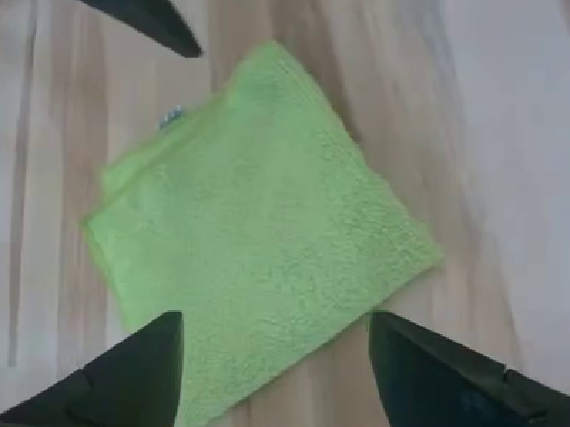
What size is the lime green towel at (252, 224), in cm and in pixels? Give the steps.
Physical size ≈ 16.6 cm
Opposite edges: (124, 318), (357, 147)
Apparent size = √((357 - 124)² + (318 - 147)²) = 289 px
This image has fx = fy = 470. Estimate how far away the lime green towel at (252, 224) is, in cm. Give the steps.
Distance from the camera = focal length × physical size / apparent size = 470 × 16.6 / 289 = 27.0 cm
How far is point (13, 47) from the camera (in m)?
0.418
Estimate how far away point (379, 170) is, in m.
0.220
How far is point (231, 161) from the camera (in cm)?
26.4
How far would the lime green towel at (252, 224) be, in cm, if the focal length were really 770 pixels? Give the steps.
Distance from the camera = focal length × physical size / apparent size = 770 × 16.6 / 289 = 44.2 cm
